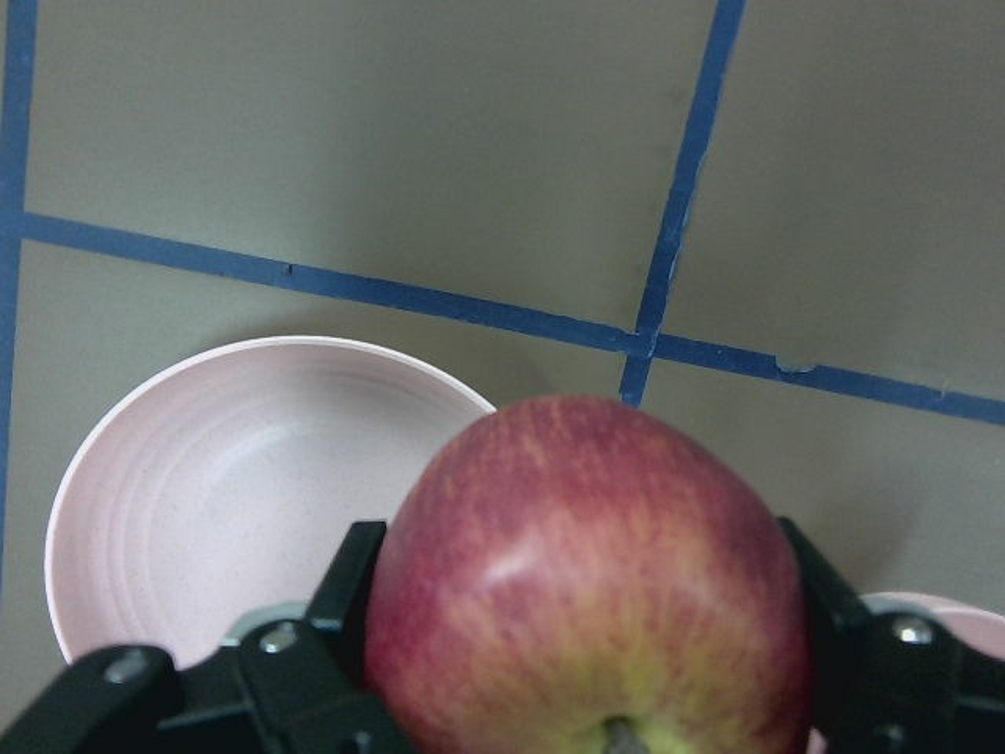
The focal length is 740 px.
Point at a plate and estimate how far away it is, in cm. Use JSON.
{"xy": [208, 503], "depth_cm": 28.9}
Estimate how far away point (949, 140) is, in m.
0.276
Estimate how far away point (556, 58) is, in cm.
26.3
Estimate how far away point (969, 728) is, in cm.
9.5
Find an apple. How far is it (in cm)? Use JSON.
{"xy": [588, 592], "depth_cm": 10.2}
